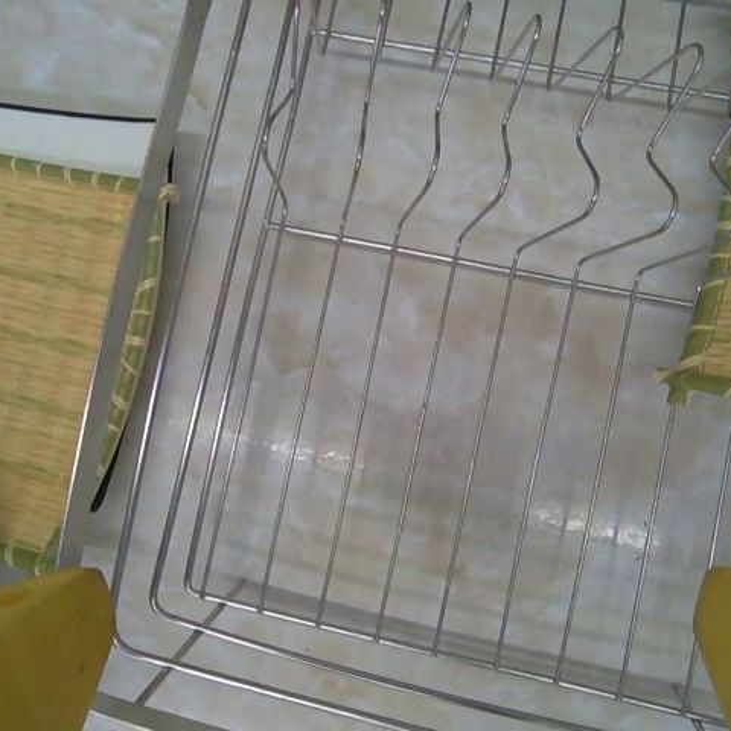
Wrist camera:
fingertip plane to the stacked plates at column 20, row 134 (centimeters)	29
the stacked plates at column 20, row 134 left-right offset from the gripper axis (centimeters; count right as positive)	-22
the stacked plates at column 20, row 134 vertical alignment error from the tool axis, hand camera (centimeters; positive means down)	-5
